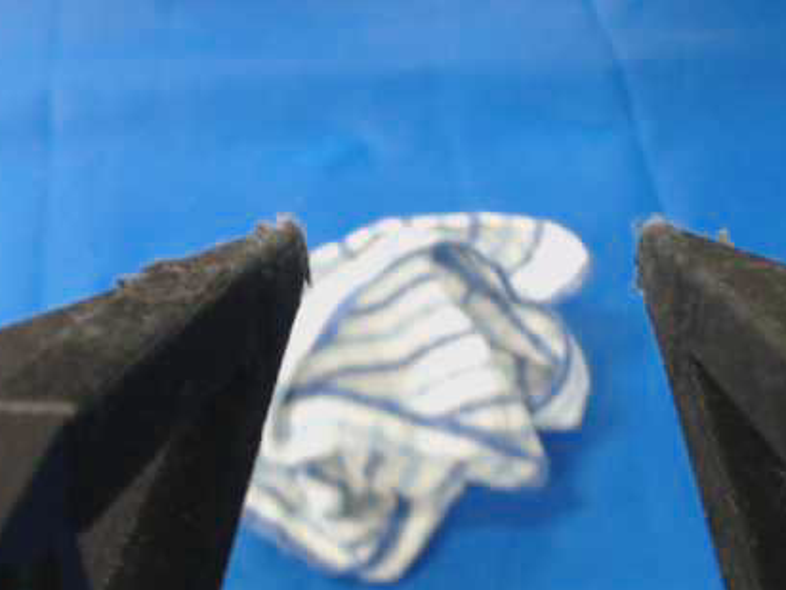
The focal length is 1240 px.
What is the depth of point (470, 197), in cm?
57.6
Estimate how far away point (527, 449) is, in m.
0.45
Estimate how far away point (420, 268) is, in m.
0.47
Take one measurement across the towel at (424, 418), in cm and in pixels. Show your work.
True size ≈ 15.4 cm
Endpoints: (380, 584), (481, 213)
Size in the image = √((481 − 380)² + (584 − 213)²) = 385 px
